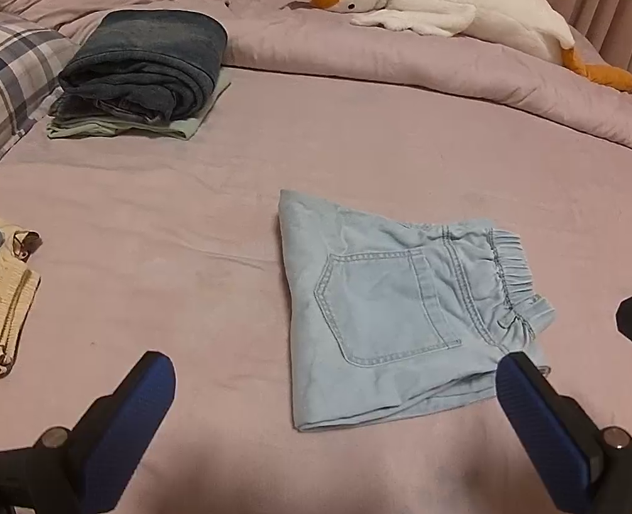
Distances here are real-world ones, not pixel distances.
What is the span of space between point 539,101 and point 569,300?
1.530ft

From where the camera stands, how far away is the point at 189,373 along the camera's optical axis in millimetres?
273

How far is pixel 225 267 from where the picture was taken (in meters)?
0.341

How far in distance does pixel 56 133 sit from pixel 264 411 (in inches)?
18.85

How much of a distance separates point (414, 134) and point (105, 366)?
48.2 cm

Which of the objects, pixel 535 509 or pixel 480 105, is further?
pixel 480 105

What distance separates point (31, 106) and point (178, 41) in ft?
0.903

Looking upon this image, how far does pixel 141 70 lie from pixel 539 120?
0.695 m

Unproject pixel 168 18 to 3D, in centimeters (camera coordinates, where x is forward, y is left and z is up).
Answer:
(47.2, 23.0, 35.6)

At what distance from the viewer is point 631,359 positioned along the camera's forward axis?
0.303 metres

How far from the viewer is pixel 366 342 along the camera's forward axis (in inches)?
11.21

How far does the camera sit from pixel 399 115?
0.559 metres

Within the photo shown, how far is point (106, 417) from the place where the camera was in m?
0.079

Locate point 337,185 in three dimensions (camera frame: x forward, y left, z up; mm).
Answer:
(433, -24, 81)

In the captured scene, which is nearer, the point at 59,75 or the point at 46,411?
the point at 46,411

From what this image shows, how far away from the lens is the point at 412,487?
8.97 inches

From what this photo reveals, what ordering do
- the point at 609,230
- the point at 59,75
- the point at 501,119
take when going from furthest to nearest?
the point at 501,119 > the point at 609,230 > the point at 59,75

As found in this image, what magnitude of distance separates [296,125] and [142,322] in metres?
0.338

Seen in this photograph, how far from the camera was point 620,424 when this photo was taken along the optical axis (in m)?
0.255

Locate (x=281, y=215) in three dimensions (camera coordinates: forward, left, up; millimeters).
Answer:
(348, 32, 38)

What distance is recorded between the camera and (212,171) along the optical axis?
429 mm

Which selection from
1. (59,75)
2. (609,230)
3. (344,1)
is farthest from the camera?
(344,1)

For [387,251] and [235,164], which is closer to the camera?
[387,251]
